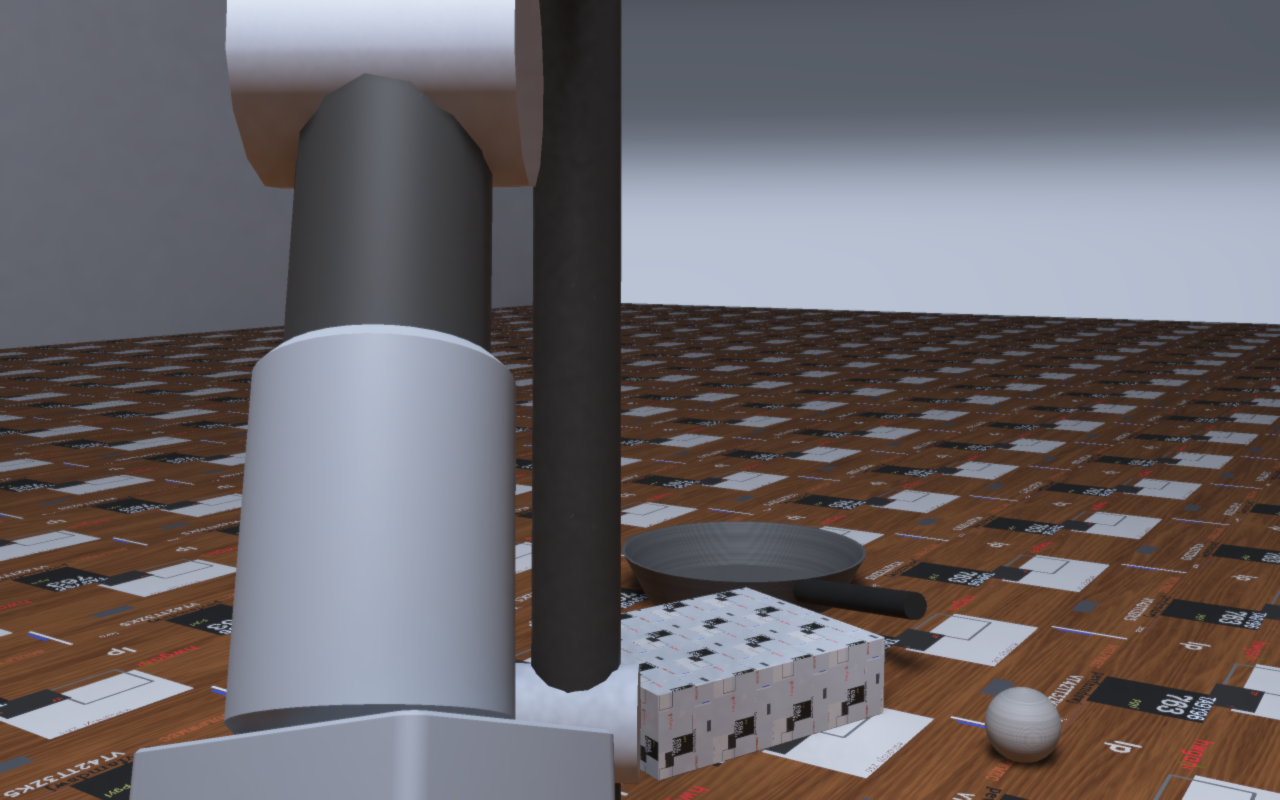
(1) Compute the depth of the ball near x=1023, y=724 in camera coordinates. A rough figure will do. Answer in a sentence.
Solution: From where the picture was taken, the ball near x=1023, y=724 is about 83 cm away.
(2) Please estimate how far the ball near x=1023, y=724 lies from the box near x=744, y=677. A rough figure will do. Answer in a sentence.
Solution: From the ball near x=1023, y=724 to the box near x=744, y=677 it is 18 cm.
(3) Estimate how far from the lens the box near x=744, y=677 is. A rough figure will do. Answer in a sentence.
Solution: The depth of the box near x=744, y=677 is 86 cm.
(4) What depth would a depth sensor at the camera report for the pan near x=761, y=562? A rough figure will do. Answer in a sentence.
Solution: The camera is separated from the pan near x=761, y=562 by 135 cm.
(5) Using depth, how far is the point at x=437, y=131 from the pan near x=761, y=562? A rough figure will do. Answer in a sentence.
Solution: The distance from the point at x=437, y=131 to the pan near x=761, y=562 is 114 cm.
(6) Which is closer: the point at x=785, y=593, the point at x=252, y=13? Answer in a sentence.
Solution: The point at x=785, y=593 and the point at x=252, y=13 differ in depth, and the closer of them is the point at x=252, y=13.
